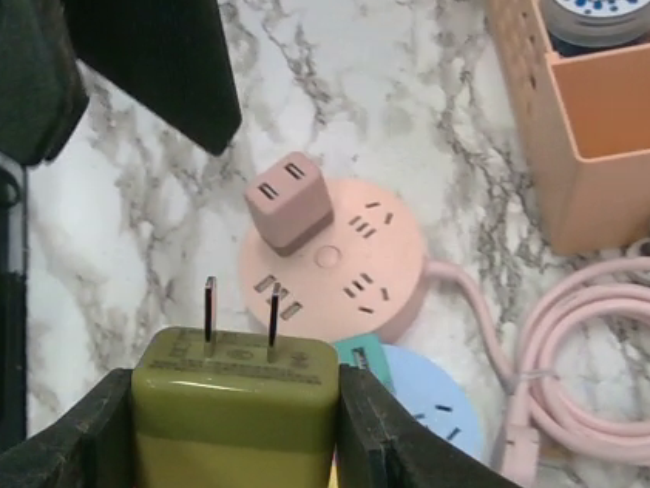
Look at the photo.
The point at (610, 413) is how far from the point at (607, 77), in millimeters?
It comes to 171 millimetres.
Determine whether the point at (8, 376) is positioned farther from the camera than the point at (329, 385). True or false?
true
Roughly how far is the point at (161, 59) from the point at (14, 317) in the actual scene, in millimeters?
I'd say 319 millimetres.
